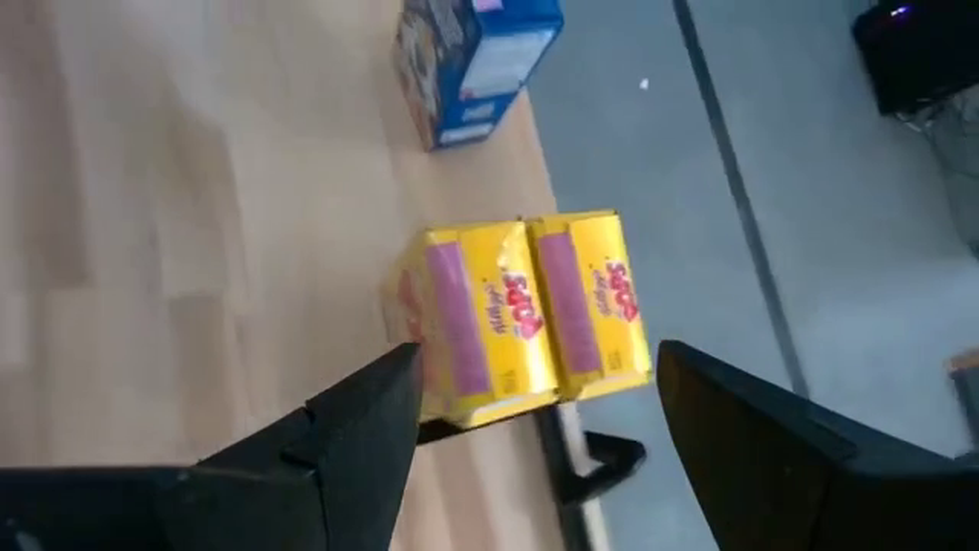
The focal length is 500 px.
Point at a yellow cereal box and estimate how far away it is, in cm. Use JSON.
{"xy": [578, 242], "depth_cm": 19.7}
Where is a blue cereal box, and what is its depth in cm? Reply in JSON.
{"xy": [470, 45], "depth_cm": 22.0}
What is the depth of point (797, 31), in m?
2.119
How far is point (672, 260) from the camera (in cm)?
162.8
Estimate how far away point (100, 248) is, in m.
0.372
